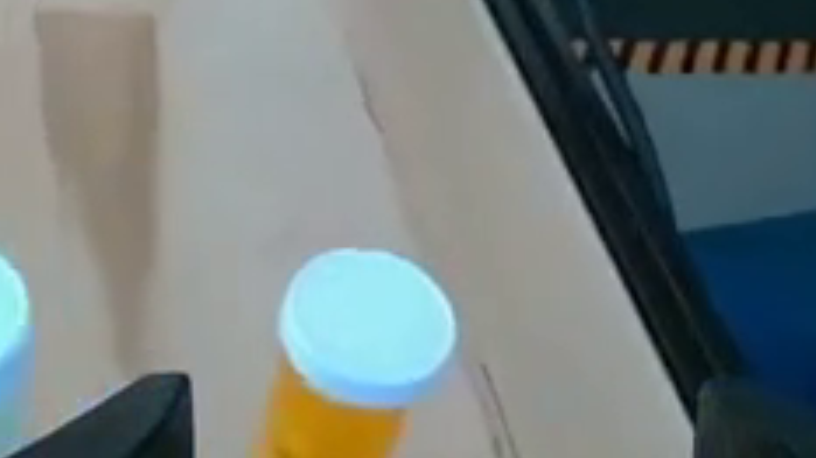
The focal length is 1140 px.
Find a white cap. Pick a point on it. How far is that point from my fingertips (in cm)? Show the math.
Where the fingertips would meet: pixel (469, 434), depth: about 11.0 cm
White cap: pixel (369, 326), depth: about 17.6 cm
Forward = object depth - fingertip depth = 17.6 - 11.0 = 6.6 cm
Right of the fingertips: about -0.9 cm
Down from the fingertips: about -0.5 cm
Distance = sqrt(forward^2 + right^2 + down^2) = sqrt(6.6^2 + (-0.9)^2 + (-0.5)^2) = 6.7 cm
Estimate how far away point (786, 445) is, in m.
0.090
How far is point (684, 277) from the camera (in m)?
0.295
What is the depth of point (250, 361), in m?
0.257
